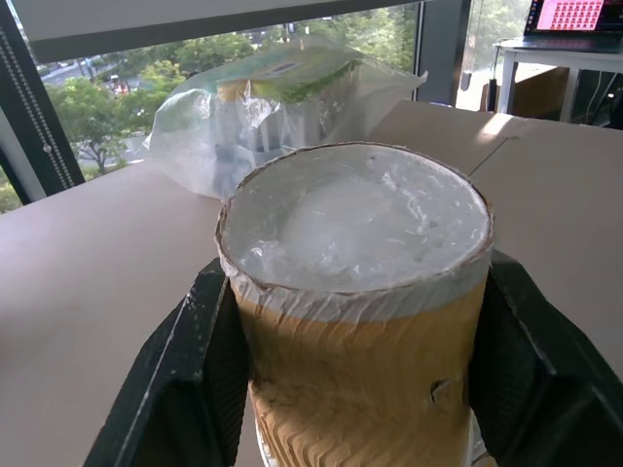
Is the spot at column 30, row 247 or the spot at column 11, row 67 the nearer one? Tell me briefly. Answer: The spot at column 30, row 247, by the look of it.
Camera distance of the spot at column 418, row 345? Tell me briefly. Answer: I'd estimate 6.1 centimeters.
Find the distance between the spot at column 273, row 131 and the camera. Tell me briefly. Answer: The depth is 37.3 centimeters.
